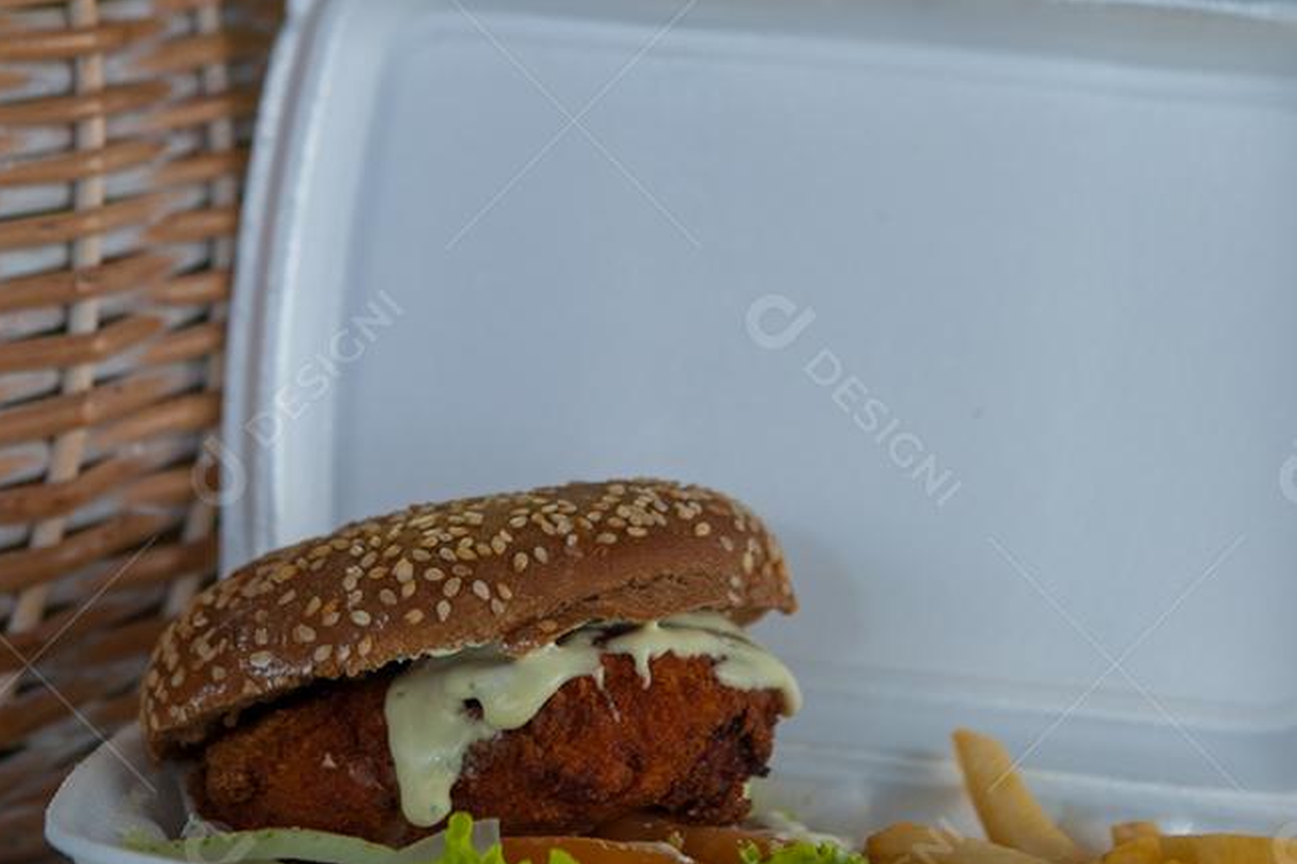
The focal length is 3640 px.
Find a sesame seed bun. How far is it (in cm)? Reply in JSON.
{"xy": [454, 593], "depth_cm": 59.0}
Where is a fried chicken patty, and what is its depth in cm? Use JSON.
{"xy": [504, 770], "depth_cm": 59.8}
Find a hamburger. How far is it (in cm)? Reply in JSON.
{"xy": [486, 667], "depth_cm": 60.4}
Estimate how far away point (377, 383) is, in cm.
70.5
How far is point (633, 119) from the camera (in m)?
0.71
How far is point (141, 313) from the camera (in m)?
0.67
